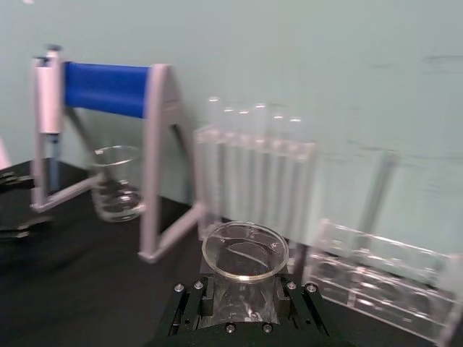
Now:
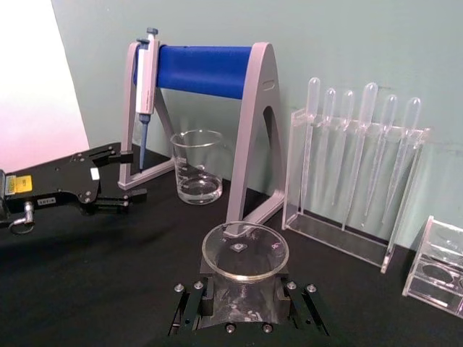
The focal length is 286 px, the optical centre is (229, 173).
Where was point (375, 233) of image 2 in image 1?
[286, 236]
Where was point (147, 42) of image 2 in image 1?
[48, 59]
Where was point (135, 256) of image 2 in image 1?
[43, 285]
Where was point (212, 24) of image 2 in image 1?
[121, 40]
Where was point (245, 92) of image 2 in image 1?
[147, 111]
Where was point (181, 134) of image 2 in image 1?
[96, 152]
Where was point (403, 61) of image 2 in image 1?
[289, 82]
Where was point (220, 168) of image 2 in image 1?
[139, 183]
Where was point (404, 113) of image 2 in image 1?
[289, 130]
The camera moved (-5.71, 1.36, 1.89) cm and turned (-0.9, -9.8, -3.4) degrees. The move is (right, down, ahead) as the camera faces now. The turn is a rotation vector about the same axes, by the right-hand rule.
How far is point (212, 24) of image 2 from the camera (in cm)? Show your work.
Match in image 1: (121, 40)
Lens distortion: small
Without the rotation = (121, 40) rotated by (0.9, 9.8, 3.4) degrees = (181, 36)
Parallax in x = 181 - 212 = -31 px
Pixels from centre = 181 - 229 = -48 px
Depth = (focal length * move right - pixels from centre * move ahead) / parallax = (286 * (-5.71) - (-48) * 1.89) / (-31) = (-1633.06 - (-90.72)) / (-31) = -1542.34 / (-31) = 49.8 cm
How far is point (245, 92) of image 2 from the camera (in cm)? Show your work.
Match in image 1: (147, 111)
Lens distortion: small
Without the rotation = (147, 111) rotated by (0.9, 9.8, 3.4) degrees = (202, 105)
Parallax in x = 202 - 245 = -43 px
Pixels from centre = 202 - 229 = -27 px
Depth = (focal length * move right - pixels from centre * move ahead) / parallax = (286 * (-5.71) - (-27) * 1.89) / (-43) = (-1633.06 - (-51.03)) / (-43) = -1582.03 / (-43) = 36.8 cm
